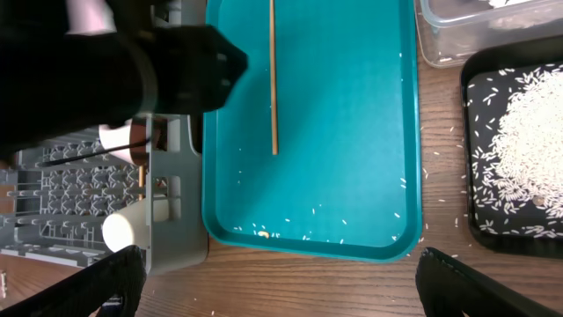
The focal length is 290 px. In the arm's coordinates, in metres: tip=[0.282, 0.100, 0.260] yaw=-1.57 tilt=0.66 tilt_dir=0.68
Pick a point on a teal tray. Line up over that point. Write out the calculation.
Teal tray: pixel (292, 194)
Spot straight below the gripper: (379, 201)
Error right in the image ≈ -0.112 m
Error up in the image ≈ 0.006 m
Image right, in the arm's axes = (cos(yaw), sin(yaw)) = (cos(-1.57), sin(-1.57)) = (0.001, -1.000)
Image up, in the arm's axes = (-sin(yaw), cos(yaw)) = (1.000, 0.001)
Move = error right × image right + error up × image up = -0.112 × (0.001, -1.000) + 0.006 × (1.000, 0.001) = (0.006, 0.112) m
Target = tip + move = (0.282, 0.100) + (0.006, 0.112) = (0.288, 0.212) m
Distance to move = √(0.006² + 0.112²) = 0.112 m
Lined up already (within 0.02 m)? 0.112 ≥ 0.02, so no
